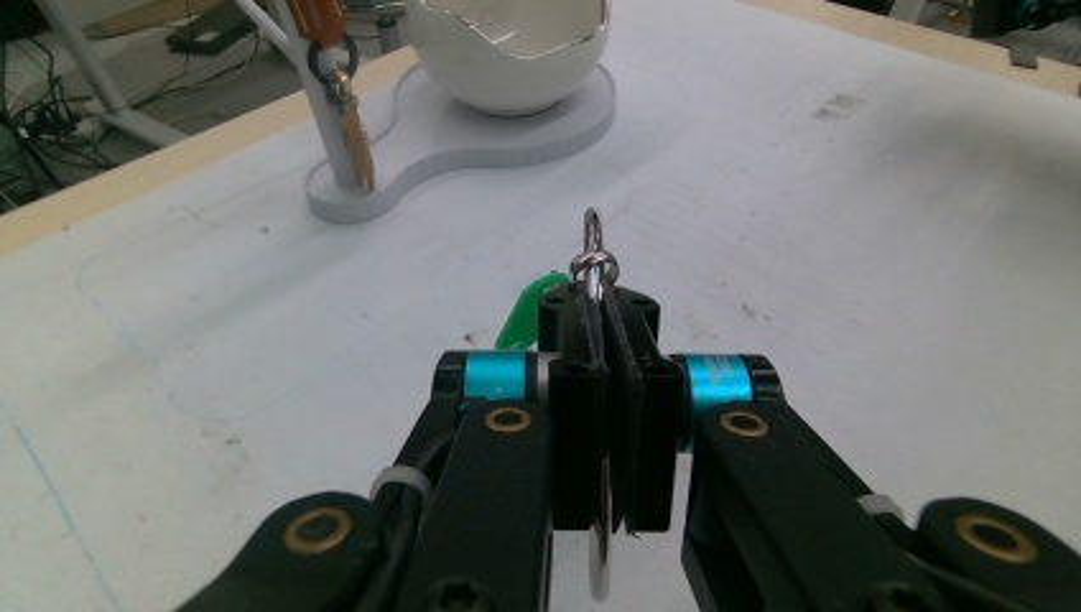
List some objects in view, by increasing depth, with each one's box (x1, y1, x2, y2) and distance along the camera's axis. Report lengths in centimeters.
- white bowl: [405, 0, 609, 115], 33.3 cm
- gray stand: [306, 66, 617, 224], 37.7 cm

